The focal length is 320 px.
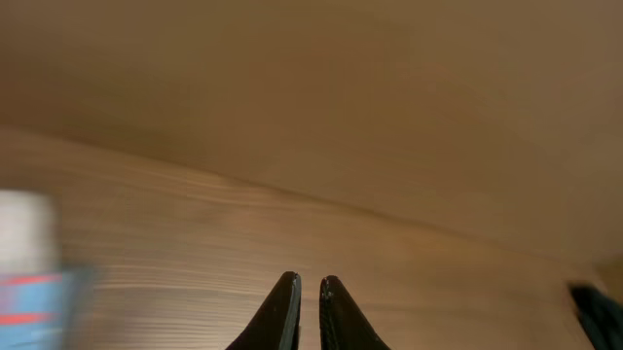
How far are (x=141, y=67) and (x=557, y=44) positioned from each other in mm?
388

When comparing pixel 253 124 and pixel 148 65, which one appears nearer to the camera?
pixel 148 65

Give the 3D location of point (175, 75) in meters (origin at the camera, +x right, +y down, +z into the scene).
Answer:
(-0.131, -0.097, 0.302)

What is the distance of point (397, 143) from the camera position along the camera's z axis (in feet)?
1.341

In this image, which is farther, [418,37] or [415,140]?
[415,140]

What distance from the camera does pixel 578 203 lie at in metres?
0.583

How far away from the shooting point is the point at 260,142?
15.49 inches

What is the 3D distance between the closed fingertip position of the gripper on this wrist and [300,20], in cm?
23.3

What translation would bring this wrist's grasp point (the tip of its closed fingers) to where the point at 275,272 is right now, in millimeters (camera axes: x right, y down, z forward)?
(-48, 95, 328)

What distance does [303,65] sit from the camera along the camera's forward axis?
0.300 meters

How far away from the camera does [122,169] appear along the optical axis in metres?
0.395

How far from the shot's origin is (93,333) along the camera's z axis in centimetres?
29.7

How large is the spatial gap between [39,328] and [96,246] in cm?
11.3

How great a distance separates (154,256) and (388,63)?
328 millimetres

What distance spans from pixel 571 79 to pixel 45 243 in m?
0.569

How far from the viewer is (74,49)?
0.273 metres

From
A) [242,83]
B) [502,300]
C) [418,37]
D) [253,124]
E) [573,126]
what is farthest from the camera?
[502,300]

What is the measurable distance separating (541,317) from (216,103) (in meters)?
0.775

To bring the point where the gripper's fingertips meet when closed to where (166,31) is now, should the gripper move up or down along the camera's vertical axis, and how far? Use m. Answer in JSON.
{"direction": "up", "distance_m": 0.156}

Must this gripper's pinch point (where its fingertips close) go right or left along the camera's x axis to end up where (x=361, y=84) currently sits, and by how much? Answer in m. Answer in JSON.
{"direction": "right", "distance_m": 0.051}

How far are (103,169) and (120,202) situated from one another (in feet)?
0.161

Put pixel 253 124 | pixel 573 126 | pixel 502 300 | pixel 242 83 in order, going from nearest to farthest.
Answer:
pixel 242 83 → pixel 253 124 → pixel 573 126 → pixel 502 300

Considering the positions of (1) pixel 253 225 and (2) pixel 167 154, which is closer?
(2) pixel 167 154

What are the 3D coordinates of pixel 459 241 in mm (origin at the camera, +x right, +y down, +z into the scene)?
(312, 138, 666)

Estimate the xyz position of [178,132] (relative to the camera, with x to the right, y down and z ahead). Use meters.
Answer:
(-0.158, -0.052, 0.372)

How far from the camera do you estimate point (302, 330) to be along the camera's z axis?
15.68 inches

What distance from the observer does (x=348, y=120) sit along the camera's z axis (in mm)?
368
